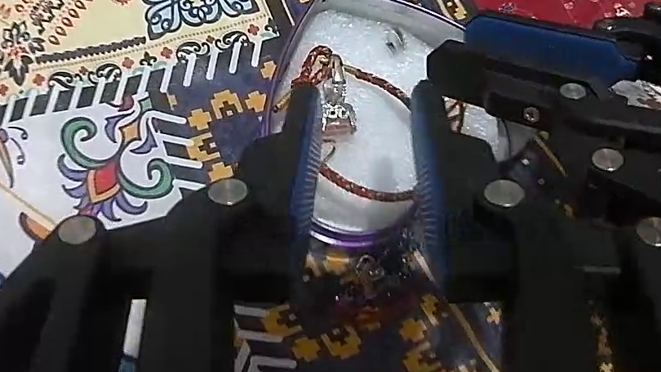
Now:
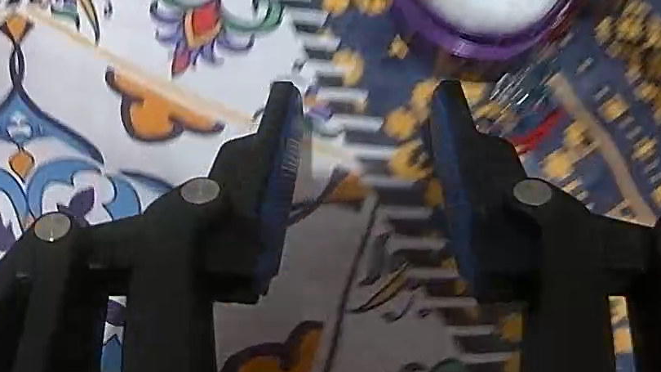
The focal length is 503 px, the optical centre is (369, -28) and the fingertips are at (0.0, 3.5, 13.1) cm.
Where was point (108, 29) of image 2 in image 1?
[21, 176]
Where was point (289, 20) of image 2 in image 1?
[178, 188]
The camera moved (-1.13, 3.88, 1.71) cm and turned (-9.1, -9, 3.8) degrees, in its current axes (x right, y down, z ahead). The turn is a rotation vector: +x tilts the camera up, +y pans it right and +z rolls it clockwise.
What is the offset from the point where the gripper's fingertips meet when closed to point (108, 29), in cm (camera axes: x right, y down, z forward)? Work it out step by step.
In image 1: (21, 176)
Lens distortion: too large to triangulate
Estimated depth ≈ 15.3 cm
Right of the camera ≈ -8.8 cm
Down from the camera ≈ 1.9 cm
Offset = (right, down, depth) - fingertips = (-8.8, 1.9, 15.3) - (0.0, 3.5, 13.1) = (-8.8, -1.6, 2.2) cm
Between the fingers? no
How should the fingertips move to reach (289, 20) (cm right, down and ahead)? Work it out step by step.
In image 1: (178, 188)
Lens distortion: too large to triangulate
Estimated depth ≈ 16.3 cm
Right of the camera = (x - centre x) · depth / focal length = (289 - 369) · 16.3 / 503 = -2.6 cm
Down from the camera = (y - centre y) · depth / focal length = (20 - (-28)) · 16.3 / 503 = 1.6 cm
Offset = (right, down, depth) - fingertips = (-2.6, 1.6, 16.3) - (0.0, 3.5, 13.1) = (-2.6, -1.9, 3.2) cm
Between the fingers? no
